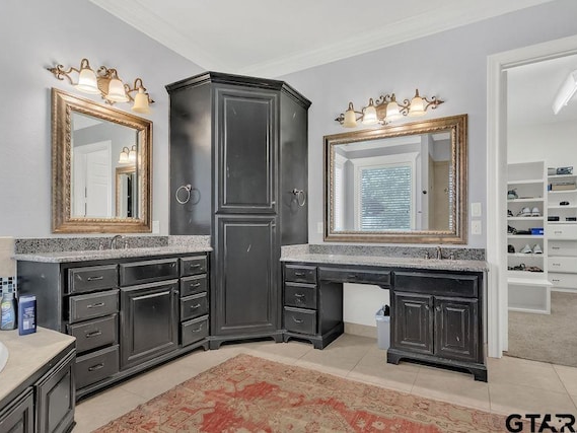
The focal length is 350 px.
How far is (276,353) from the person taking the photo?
3051mm

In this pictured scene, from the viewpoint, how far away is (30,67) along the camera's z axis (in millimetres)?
2391

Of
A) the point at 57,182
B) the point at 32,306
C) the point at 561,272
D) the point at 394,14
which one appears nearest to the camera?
the point at 32,306

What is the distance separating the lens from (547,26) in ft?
9.24

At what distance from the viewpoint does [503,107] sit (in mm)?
3055

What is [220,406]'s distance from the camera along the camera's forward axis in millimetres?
2139

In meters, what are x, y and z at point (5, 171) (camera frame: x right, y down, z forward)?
(-1.87, -0.30, 2.26)

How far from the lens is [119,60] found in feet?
9.85

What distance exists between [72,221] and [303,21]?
268cm

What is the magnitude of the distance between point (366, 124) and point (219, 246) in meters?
1.90

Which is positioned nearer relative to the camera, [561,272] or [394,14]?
[394,14]

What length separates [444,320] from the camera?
2.65 metres

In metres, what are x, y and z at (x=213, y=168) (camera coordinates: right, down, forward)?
(-0.69, -0.44, 3.19)

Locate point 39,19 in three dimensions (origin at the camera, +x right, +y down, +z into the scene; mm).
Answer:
(-1782, -1404, 2442)

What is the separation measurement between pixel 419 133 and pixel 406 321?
5.66 ft

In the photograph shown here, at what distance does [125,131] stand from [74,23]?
869mm

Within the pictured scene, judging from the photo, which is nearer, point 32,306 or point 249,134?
point 32,306

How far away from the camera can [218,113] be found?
3199 millimetres

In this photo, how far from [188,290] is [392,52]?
2.96 m

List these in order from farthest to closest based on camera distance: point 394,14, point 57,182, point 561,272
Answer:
point 561,272 → point 394,14 → point 57,182

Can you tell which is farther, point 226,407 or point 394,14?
point 394,14

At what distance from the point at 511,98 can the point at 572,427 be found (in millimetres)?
4388

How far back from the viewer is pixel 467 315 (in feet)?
8.44
